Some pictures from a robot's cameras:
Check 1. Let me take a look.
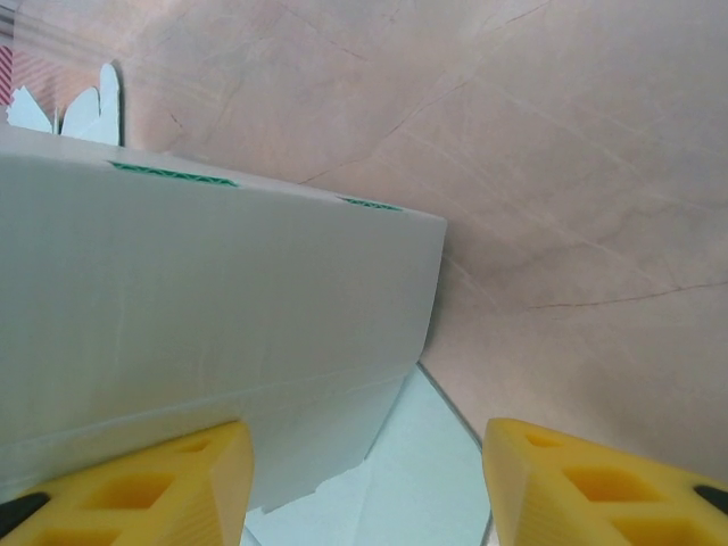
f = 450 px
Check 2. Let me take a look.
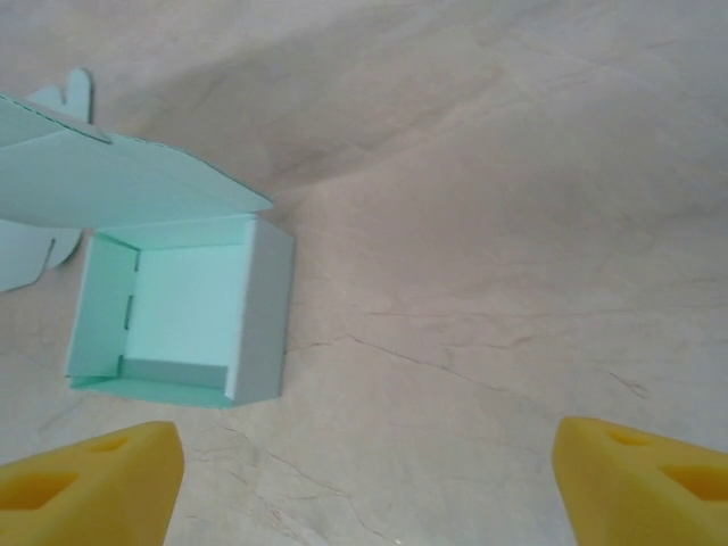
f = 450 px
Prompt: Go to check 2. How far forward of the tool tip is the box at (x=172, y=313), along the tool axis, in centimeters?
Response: 20.8 cm

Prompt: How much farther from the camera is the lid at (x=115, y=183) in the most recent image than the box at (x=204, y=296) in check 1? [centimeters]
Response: 14.2 cm

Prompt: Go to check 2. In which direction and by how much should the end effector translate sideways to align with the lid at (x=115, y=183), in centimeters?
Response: left by 12.1 cm

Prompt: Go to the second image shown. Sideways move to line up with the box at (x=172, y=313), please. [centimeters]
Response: left by 13.7 cm

